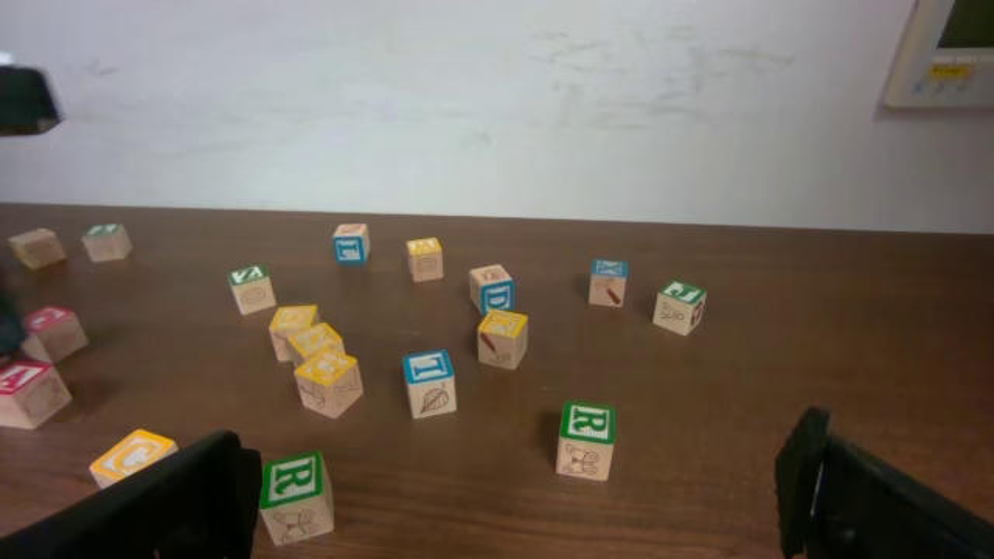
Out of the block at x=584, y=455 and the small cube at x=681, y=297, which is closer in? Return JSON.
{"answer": "block"}
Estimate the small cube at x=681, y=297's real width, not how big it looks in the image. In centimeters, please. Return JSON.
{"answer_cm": 3.5}
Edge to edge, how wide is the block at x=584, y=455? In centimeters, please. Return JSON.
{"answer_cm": 3.0}
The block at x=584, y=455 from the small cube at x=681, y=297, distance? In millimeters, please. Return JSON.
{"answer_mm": 185}
